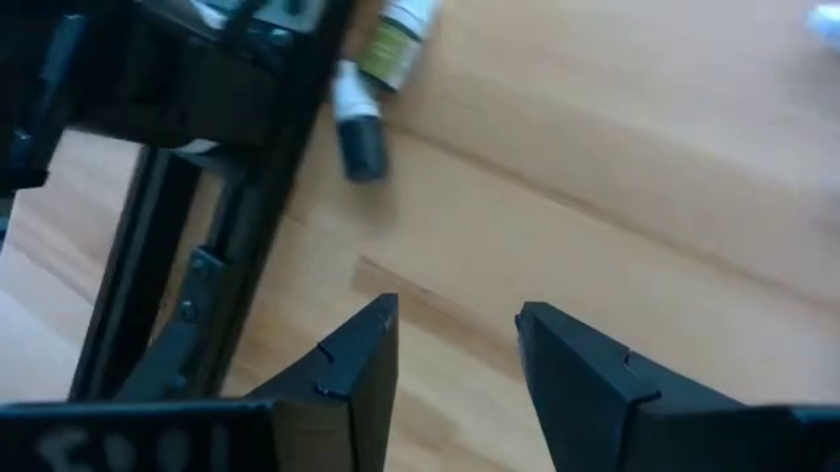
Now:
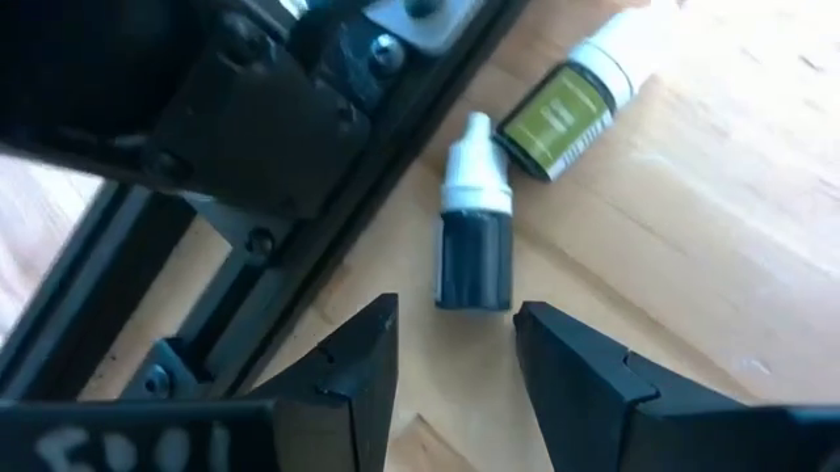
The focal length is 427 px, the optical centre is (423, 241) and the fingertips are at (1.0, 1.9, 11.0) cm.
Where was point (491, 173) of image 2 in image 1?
[359, 93]
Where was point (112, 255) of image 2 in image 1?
[153, 207]
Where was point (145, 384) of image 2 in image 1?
[192, 271]
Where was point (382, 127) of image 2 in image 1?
[293, 85]
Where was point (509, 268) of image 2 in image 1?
[384, 148]
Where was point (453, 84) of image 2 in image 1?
[333, 53]
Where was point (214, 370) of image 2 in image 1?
[232, 257]
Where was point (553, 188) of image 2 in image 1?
[402, 95]
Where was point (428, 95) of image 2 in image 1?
[319, 62]
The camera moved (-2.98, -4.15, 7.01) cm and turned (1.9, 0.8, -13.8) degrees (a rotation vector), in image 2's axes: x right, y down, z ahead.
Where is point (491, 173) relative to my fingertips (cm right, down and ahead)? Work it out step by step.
Same point in image 1: (359, 93)
Lens distortion: small
Corrected for the turn = (359, 93) rotated by (-1.9, -0.8, 13.8) degrees = (389, 97)
Shift in x = 389 - 491 = -102 px
Pixels from centre = 389 - 423 = -34 px
Depth = (focal length * move right - pixels from centre * move ahead) / shift = (427 * (-2.98) - (-34) * 7.01) / (-102) = (-1272.46 - (-238.34)) / (-102) = -1034.12 / (-102) = 10.1 cm
Right of the camera = (x - centre x) * depth / focal length = (491 - 423) * 10.1 / 427 = 1.6 cm
Down from the camera = (y - centre y) * depth / focal length = (173 - 241) * 10.1 / 427 = -1.6 cm
From the fingertips = (right, down, depth) - fingertips = (1.6, -1.6, 10.1) - (1.0, 1.9, 11.0) = (0.6, -3.5, -0.9) cm
Is that point where the fingertips would close? no
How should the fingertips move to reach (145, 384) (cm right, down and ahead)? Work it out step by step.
Same point in image 1: (192, 271)
Lens distortion: small
Corrected for the turn = (192, 271) rotated by (-1.9, -0.8, 13.8) degrees = (182, 228)
Shift in y = 228 - 384 = -156 px
Pixels from centre = 228 - 241 = -13 px
Depth = (focal length * move down - pixels from centre * move ahead) / shift = (427 * (-4.15) - (-13) * 7.01) / (-156) = (-1772.05 - (-91.13)) / (-156) = -1680.92 / (-156) = 10.8 cm
Right of the camera: about -7.2 cm
Down from the camera: about 3.7 cm
From the fingertips = (right, down, depth) - fingertips = (-7.2, 3.7, 10.8) - (1.0, 1.9, 11.0) = (-8.2, 1.8, -0.2) cm
Is that point where the fingertips would close? no
